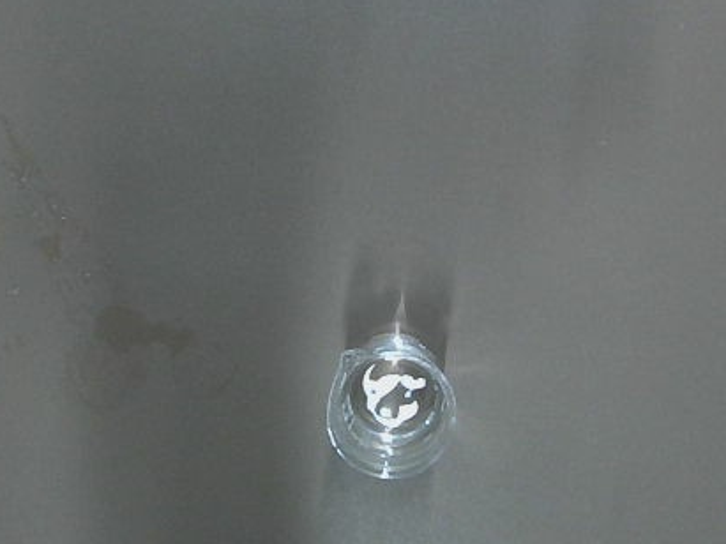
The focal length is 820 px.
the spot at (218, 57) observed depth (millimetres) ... 368
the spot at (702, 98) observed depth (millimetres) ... 360
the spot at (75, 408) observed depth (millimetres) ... 378
